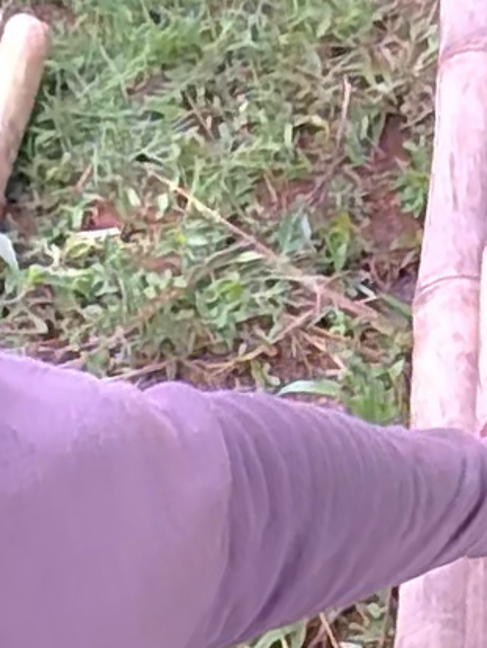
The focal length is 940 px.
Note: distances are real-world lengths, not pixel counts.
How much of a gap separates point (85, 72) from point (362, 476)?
85.4cm

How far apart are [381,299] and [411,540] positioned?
527 mm

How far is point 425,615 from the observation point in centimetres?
64.3

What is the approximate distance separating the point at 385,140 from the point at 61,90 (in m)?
0.366

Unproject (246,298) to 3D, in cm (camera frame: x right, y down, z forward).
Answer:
(0.3, -2.3, 90.0)

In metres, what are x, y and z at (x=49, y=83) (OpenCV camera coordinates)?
(-0.214, -0.261, 1.097)

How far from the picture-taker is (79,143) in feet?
3.452

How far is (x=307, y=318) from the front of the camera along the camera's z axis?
0.896 meters

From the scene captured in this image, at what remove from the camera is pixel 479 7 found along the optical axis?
113.2 centimetres

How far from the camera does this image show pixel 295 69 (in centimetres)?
117.1

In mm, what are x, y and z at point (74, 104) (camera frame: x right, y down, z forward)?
(-186, -238, 1093)

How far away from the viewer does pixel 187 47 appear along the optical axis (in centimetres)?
118.4

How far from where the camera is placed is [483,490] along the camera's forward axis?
1.481ft

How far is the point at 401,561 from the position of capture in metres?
0.419

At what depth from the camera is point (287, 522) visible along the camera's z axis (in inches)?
13.74
